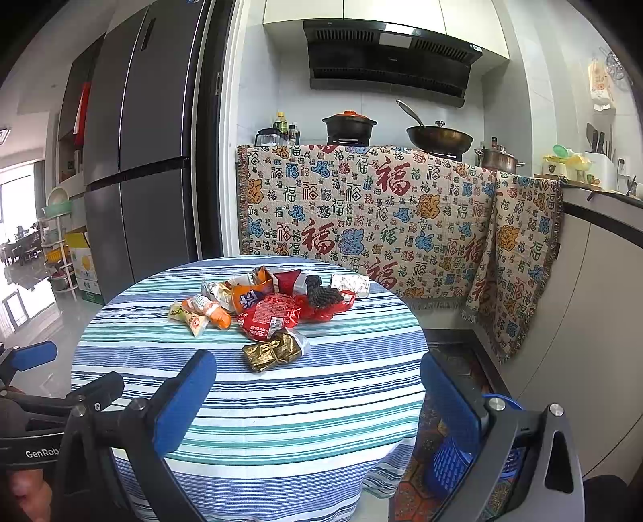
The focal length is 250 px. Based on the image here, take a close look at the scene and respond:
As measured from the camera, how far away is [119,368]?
0.280 m

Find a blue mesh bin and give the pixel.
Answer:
(454, 462)

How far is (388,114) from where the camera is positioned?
1142mm

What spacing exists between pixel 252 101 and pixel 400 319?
1010mm

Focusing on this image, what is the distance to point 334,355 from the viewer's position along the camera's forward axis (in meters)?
0.361

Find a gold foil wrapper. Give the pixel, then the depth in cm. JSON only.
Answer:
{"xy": [275, 350], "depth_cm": 33.8}

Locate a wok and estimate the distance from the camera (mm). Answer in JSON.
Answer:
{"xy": [440, 139], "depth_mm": 792}

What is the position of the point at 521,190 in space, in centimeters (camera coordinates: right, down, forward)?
(69.8, -29.7, 58.7)

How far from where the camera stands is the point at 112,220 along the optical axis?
0.864 m

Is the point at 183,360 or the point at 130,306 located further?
the point at 130,306

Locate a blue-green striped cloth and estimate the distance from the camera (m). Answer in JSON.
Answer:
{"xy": [261, 402], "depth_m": 0.274}

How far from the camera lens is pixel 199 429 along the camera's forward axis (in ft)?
0.737

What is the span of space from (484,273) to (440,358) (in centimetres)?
89.2

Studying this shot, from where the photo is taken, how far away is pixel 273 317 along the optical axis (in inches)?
15.34

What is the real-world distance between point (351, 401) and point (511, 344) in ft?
2.357

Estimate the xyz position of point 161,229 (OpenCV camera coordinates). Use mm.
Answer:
(-648, -196, 865)

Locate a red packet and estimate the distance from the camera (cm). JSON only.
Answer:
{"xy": [269, 315], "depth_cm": 39.1}

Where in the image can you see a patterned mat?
(467,365)

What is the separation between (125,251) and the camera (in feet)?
3.058

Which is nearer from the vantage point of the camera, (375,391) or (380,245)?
(375,391)

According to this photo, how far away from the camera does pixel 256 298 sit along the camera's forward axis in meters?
0.409

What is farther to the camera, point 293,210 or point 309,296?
point 293,210

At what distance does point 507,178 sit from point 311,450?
96.4 cm
